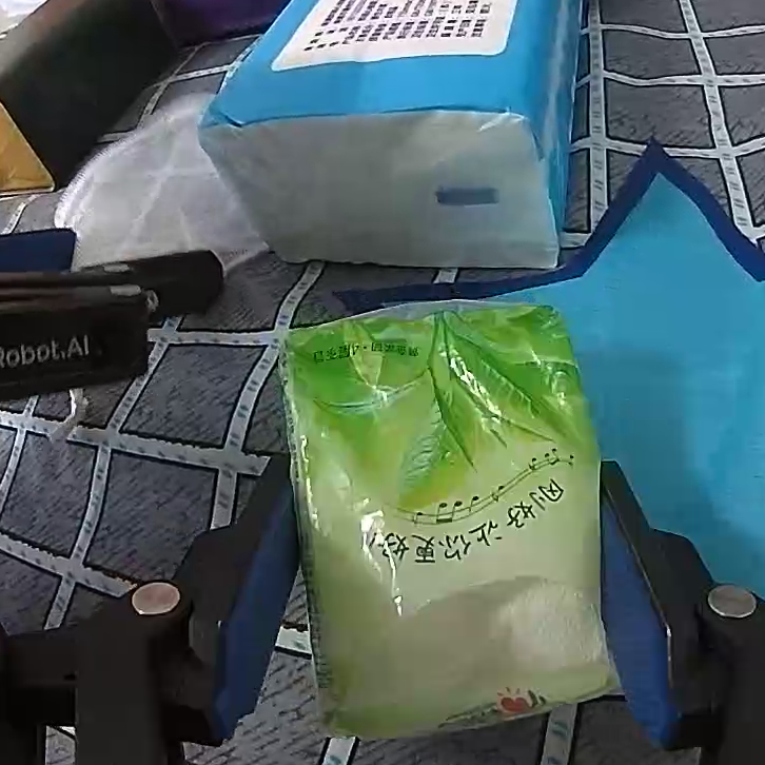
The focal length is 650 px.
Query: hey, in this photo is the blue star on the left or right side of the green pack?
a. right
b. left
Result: a
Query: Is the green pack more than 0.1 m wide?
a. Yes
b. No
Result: b
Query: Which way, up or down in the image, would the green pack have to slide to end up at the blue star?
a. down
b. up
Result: b
